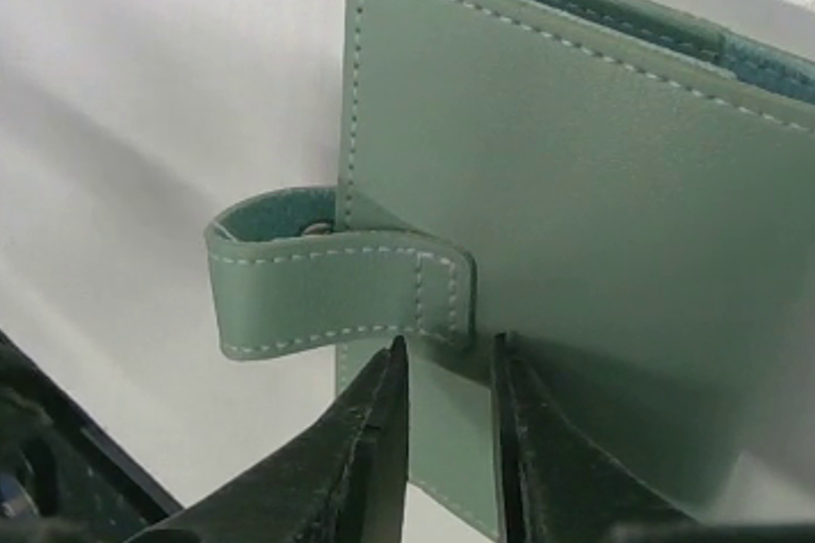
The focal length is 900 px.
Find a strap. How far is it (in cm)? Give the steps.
Position in the image: (295, 284)
Endpoints: (210, 277), (470, 263)
Apparent size = √((470 − 210)² + (277 − 263)²) = 260 px
Physical size ≈ 4.2 cm
Depth = focal length × physical size / apparent size = 900 × 4.2 / 260 = 14.5 cm
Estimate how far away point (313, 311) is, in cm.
14.8
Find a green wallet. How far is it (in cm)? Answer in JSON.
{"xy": [590, 174], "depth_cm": 12.3}
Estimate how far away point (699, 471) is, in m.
0.135
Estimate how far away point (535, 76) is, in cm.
12.1
